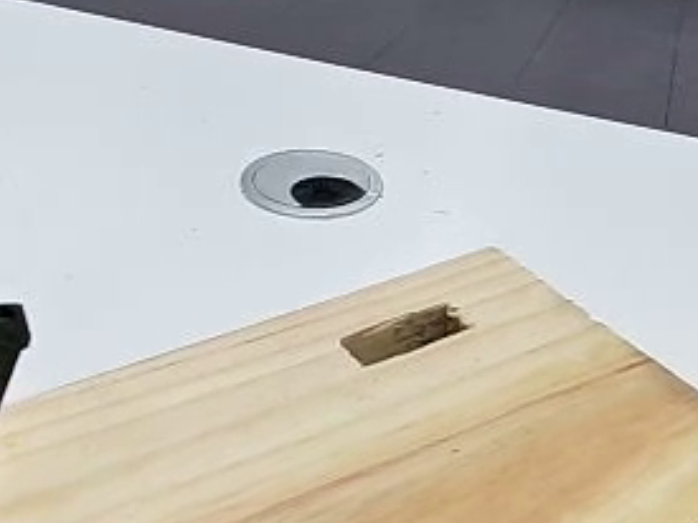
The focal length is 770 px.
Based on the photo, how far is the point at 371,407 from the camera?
18.8 cm

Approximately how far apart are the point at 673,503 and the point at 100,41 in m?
0.39

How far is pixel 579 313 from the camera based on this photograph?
22.6 centimetres

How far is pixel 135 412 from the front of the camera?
0.608 ft

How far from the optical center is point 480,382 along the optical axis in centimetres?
19.7

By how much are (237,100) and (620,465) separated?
0.884 ft

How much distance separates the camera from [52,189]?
0.31 meters

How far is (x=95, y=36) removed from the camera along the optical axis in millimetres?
441

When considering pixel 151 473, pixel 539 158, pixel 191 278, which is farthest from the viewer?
pixel 539 158

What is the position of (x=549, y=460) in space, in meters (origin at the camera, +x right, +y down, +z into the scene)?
(0.047, 0.046, 0.175)

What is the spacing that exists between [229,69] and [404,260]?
189 mm

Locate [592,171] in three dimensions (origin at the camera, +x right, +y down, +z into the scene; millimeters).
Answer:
(109, -40, 339)

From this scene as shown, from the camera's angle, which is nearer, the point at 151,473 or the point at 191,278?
the point at 151,473

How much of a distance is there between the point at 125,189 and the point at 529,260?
0.16 meters

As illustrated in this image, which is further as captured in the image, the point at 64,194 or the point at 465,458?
the point at 64,194

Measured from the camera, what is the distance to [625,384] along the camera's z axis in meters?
0.20

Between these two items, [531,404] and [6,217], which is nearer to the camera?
[531,404]

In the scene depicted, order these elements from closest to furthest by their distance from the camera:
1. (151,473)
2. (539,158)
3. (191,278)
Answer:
(151,473), (191,278), (539,158)

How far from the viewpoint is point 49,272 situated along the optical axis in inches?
10.25

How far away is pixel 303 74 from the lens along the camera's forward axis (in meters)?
0.41

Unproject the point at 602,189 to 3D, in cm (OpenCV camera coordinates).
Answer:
(11.0, -3.1, 32.5)

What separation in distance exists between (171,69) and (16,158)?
0.363 ft

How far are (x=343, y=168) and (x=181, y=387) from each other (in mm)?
159
